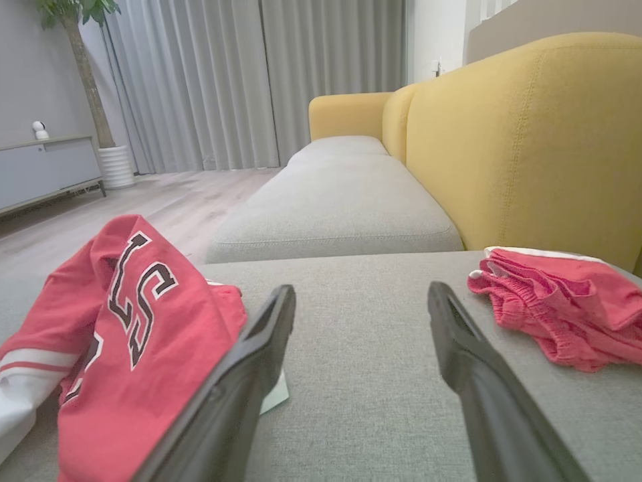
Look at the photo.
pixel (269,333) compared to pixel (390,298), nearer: pixel (269,333)
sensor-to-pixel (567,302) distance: 8.8 in
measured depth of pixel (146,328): 8.2 in
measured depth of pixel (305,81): 140.1 in
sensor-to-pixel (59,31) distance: 114.8 in
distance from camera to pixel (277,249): 26.9 in
